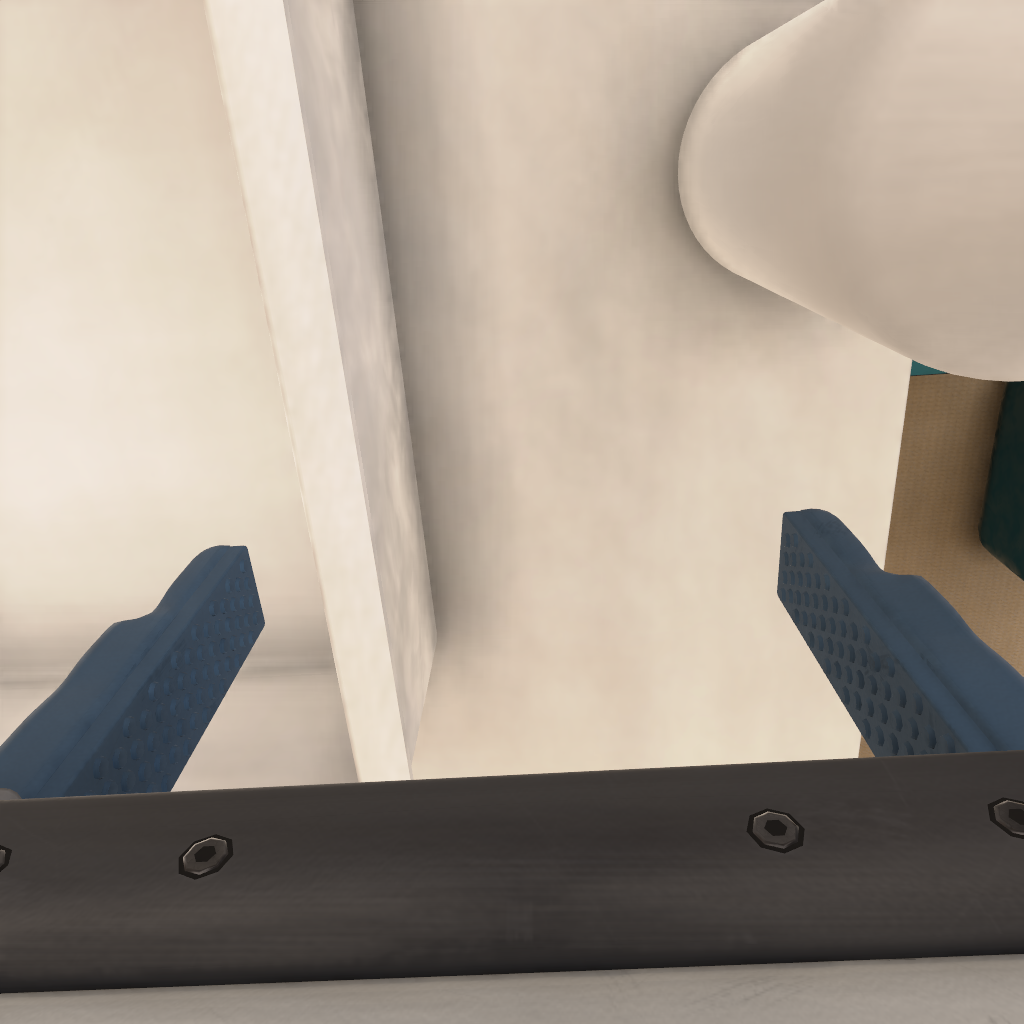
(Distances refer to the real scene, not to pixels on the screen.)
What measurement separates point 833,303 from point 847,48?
0.050 metres

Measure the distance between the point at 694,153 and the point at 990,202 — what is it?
0.164 m

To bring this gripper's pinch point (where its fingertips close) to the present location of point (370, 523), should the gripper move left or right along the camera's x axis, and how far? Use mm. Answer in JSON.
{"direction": "left", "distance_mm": 40}

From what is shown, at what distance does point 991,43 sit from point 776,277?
9.4cm

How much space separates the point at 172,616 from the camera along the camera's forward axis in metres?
0.134

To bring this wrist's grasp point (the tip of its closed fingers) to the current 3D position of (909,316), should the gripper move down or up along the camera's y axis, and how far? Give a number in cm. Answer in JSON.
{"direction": "up", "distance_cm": 5.0}

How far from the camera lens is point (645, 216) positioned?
1.016 feet

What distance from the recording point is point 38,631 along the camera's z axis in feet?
1.272

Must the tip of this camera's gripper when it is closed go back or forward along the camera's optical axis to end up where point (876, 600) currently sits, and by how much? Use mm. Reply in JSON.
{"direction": "back", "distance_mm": 41}

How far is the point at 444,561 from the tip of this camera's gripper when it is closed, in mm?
215

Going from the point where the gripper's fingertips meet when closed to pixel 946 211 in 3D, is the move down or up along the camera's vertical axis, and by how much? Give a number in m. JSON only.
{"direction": "up", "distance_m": 0.063}

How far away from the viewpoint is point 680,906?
0.199 ft

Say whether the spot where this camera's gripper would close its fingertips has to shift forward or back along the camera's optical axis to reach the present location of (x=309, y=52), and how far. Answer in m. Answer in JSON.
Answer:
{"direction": "forward", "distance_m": 0.054}

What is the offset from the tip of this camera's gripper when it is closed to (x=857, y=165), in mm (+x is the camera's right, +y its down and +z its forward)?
(63, -75, -23)

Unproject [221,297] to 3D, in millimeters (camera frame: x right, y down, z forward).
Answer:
(-121, -89, 319)

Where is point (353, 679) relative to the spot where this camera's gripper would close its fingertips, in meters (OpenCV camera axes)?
(-0.049, 0.039, 0.071)

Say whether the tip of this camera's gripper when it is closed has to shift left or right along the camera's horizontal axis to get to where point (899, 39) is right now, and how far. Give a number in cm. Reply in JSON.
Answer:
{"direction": "right", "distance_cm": 6.6}

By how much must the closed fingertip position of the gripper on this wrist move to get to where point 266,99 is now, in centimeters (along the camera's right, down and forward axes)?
(-5.5, -10.4, 0.8)

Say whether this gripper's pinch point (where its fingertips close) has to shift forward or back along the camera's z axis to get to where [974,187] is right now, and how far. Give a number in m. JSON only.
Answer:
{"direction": "back", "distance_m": 0.040}

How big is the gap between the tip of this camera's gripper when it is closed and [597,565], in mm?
215
